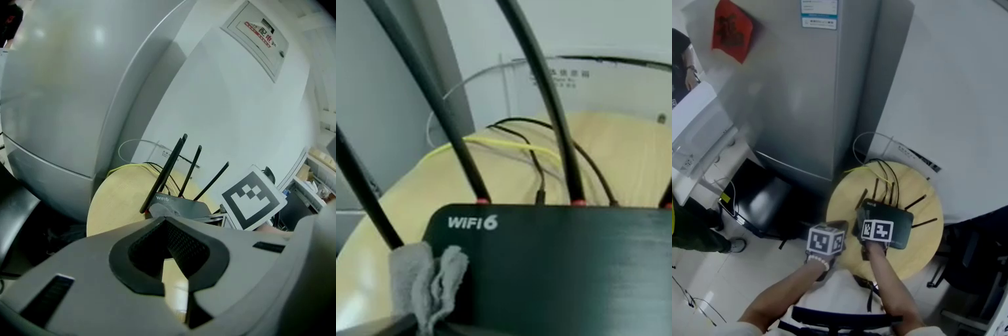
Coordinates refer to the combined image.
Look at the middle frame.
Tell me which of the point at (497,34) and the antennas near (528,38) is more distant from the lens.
the point at (497,34)
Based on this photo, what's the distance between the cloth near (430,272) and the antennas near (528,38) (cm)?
about 14.3 centimetres
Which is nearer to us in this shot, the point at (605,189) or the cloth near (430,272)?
the cloth near (430,272)
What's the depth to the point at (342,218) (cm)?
about 31.8 centimetres
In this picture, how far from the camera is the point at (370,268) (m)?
about 0.172 metres
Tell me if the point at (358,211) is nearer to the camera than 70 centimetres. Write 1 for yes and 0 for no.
1
